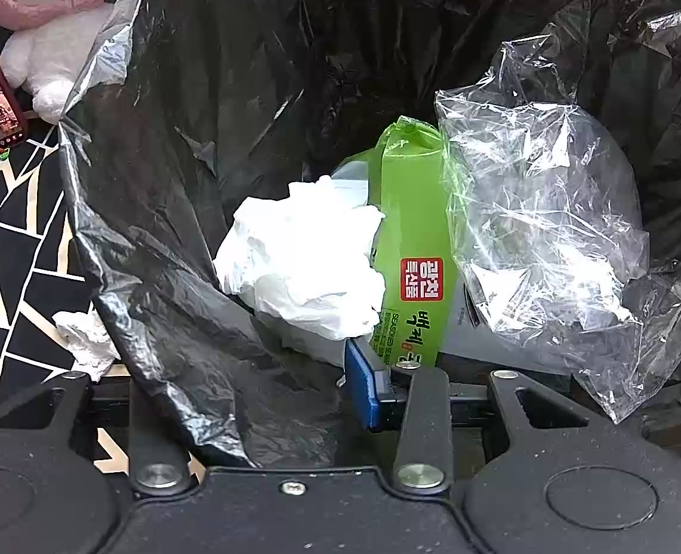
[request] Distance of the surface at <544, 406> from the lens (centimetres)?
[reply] 8.6 centimetres
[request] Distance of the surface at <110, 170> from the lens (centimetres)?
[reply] 9.8 centimetres
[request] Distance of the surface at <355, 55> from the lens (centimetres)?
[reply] 25.0 centimetres
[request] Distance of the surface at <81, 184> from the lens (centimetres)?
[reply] 8.7 centimetres
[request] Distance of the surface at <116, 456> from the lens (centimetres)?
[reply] 26.7 centimetres
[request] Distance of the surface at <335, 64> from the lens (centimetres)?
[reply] 24.7 centimetres
